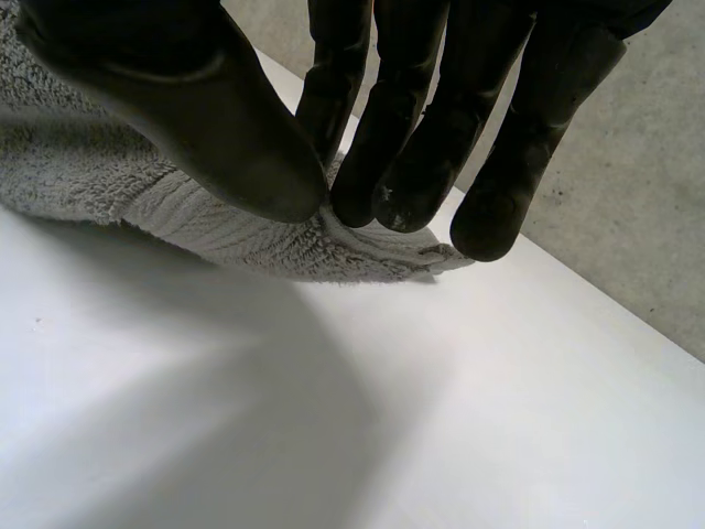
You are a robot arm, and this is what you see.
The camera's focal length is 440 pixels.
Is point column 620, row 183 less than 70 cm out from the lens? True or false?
true

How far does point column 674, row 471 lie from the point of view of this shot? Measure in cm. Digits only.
28.9

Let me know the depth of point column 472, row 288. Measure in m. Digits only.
0.380

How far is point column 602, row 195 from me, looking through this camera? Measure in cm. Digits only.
58.0

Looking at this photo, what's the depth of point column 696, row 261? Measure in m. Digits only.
0.539

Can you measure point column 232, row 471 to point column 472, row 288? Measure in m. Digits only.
0.279

